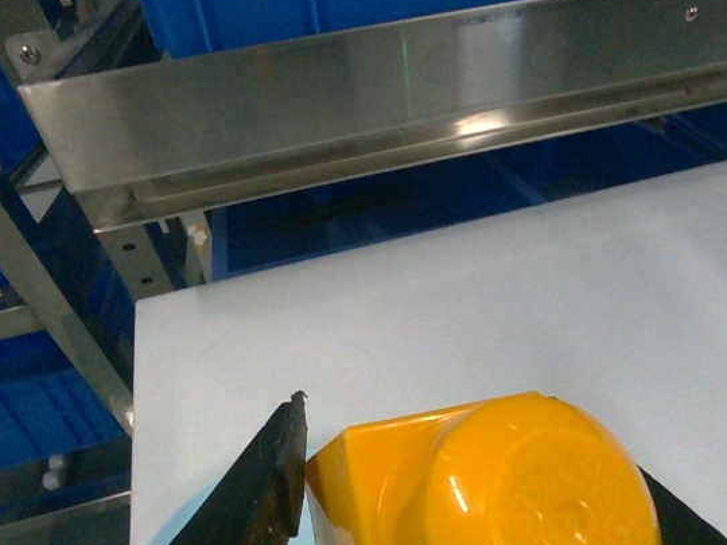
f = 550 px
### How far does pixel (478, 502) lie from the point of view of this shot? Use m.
0.060 m.

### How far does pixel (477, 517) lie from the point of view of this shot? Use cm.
5.9 cm.

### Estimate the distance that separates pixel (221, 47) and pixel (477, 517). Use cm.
33.7 cm.

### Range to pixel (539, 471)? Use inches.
2.4 in.

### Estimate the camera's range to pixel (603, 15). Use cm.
37.4 cm.

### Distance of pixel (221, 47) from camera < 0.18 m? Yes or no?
No.

